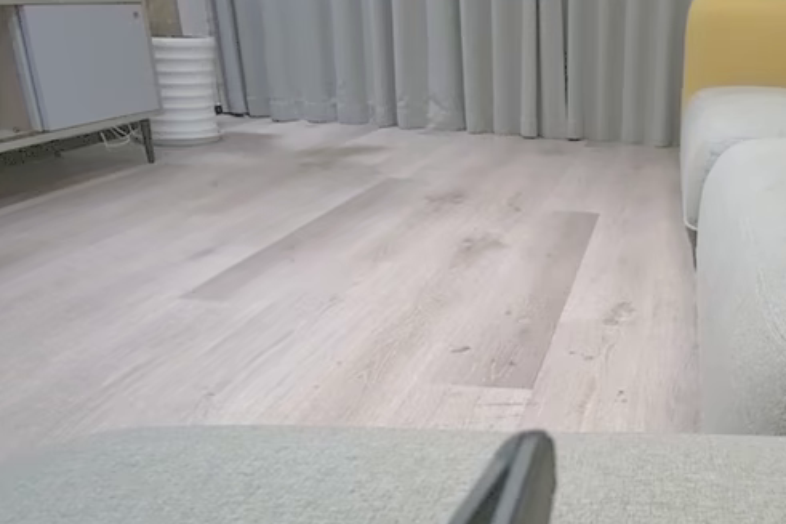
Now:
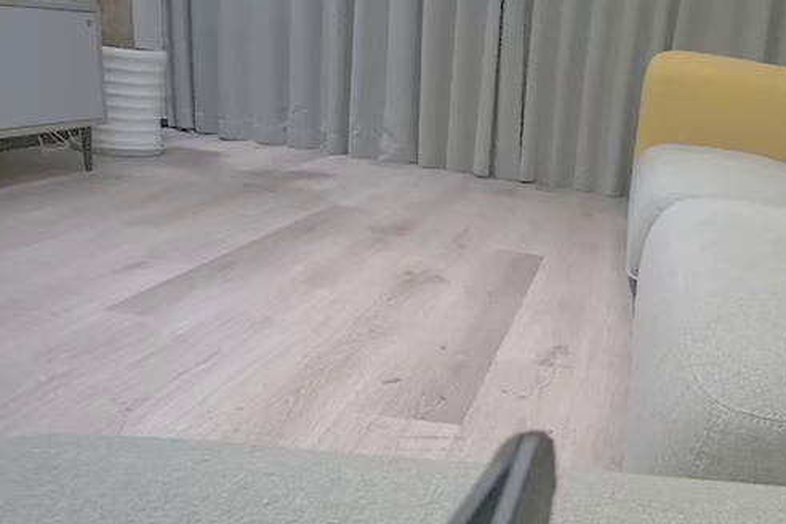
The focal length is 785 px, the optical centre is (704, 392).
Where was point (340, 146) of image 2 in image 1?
[389, 118]
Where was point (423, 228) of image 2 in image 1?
[477, 194]
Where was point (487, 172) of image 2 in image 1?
[535, 132]
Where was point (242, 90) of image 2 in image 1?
[289, 69]
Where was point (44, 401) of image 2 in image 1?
[129, 392]
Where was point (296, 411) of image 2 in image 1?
[370, 385]
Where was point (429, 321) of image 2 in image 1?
[492, 287]
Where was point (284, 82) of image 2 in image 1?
[328, 58]
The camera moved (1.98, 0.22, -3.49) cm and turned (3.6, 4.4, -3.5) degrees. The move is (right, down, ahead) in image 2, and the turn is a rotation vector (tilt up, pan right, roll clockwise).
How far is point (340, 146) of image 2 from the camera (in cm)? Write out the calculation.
In image 1: (389, 118)
Lens distortion: small
Corrected for the turn = (389, 118) rotated by (-3.6, -4.4, 3.5) degrees = (340, 143)
Disparity in y = 143 - 146 = -3 px, too small to triangulate
Depth by eye ~ 342.5 cm
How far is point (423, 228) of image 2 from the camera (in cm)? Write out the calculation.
In image 1: (477, 194)
Lens distortion: small
Corrected for the turn = (477, 194) rotated by (-3.6, -4.4, 3.5) degrees = (425, 226)
Disparity in x = 425 - 423 = 2 px, too small to triangulate
Depth by eye ~ 243.1 cm
